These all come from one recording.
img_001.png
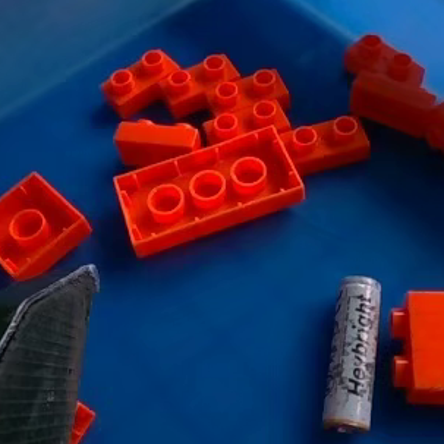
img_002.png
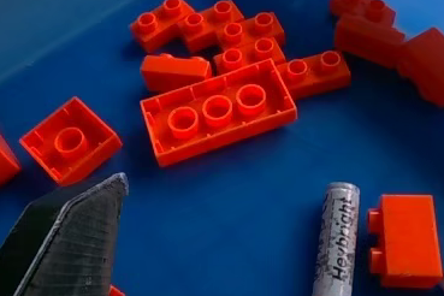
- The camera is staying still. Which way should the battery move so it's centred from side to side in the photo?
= left
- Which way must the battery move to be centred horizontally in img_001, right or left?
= left
